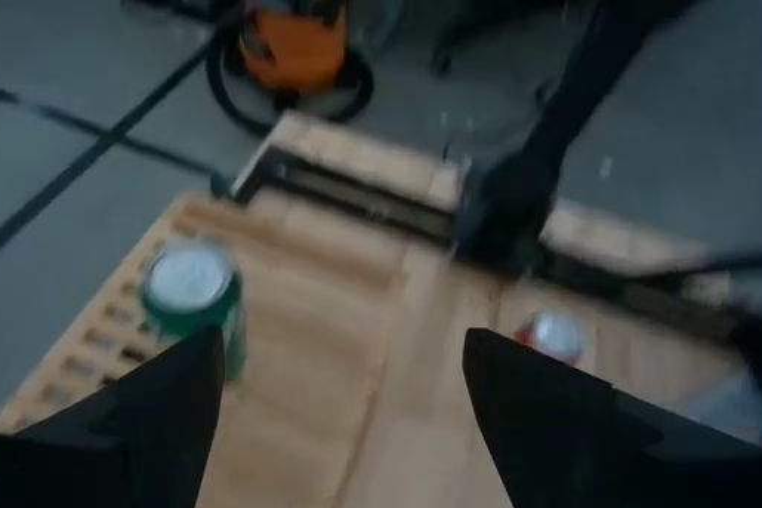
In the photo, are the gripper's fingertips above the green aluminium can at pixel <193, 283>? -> No.
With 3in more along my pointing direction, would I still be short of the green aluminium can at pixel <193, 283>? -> yes
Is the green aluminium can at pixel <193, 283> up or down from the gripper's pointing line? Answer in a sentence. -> In the gripper's own frame, the vertical direction toward the green aluminium can at pixel <193, 283> is down.
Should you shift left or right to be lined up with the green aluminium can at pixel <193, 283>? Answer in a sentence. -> To line up with the green aluminium can at pixel <193, 283>, the gripper must shift left.
